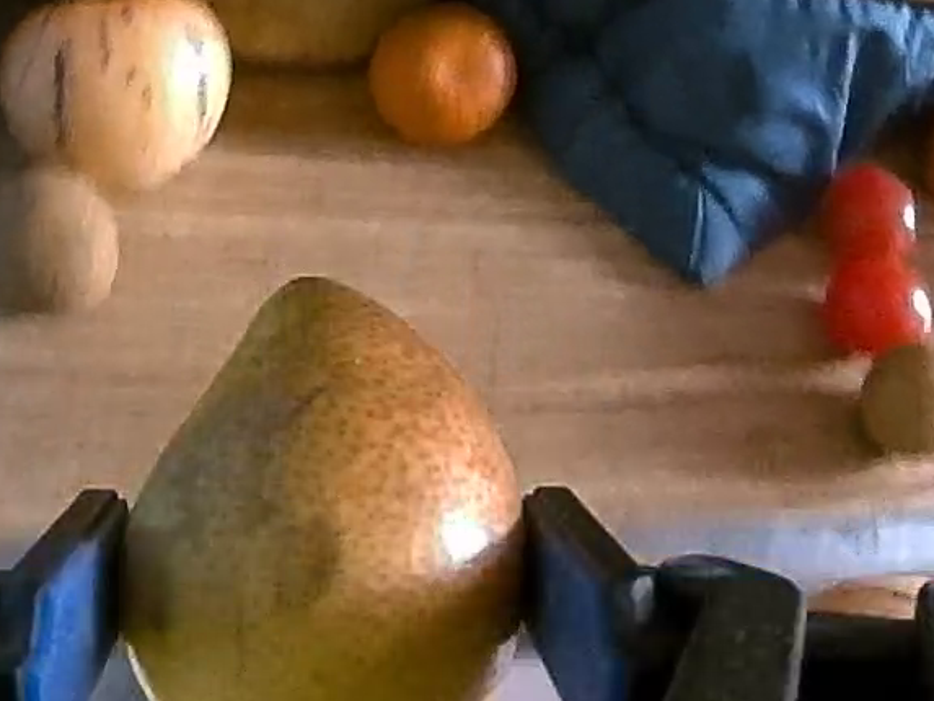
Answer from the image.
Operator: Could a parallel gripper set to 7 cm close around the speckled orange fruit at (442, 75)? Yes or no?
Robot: Yes
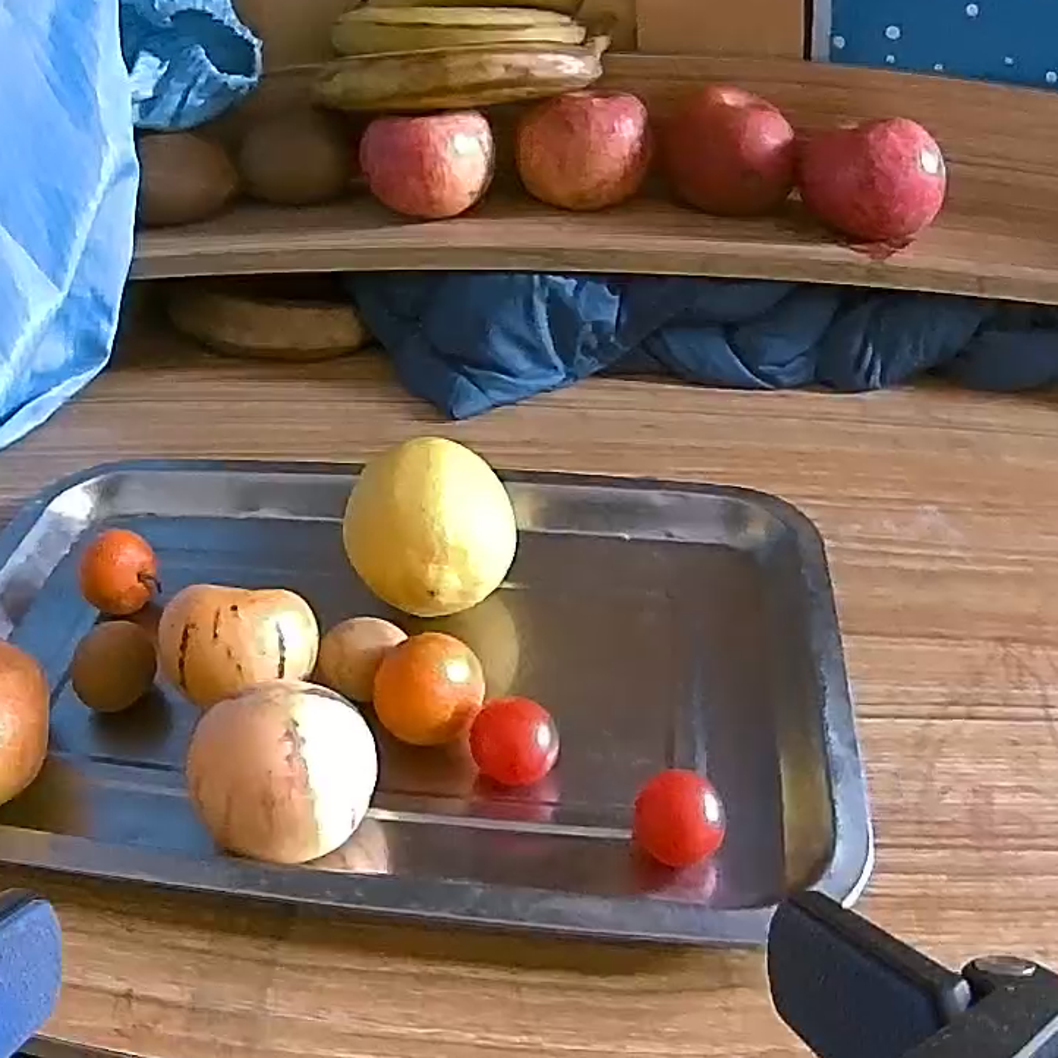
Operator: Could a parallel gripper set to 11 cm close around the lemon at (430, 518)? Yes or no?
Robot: Yes
